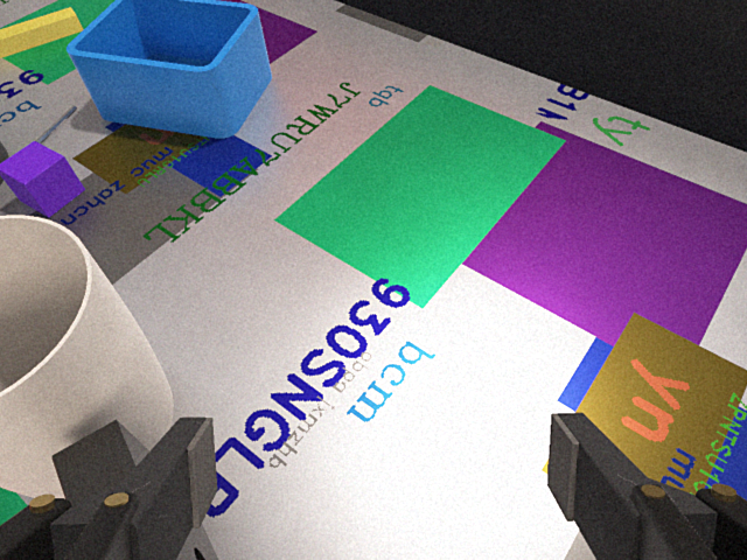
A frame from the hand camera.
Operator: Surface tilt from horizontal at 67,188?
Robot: About 90°
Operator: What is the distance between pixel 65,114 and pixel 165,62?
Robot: About 11 cm
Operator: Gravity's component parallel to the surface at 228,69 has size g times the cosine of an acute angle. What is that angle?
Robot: About 0°
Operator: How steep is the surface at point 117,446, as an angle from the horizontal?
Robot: About 0°
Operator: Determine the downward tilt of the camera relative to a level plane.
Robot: About 53°
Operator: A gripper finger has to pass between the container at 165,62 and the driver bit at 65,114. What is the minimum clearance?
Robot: About 2 cm
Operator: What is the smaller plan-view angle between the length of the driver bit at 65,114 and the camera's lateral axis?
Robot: About 70°
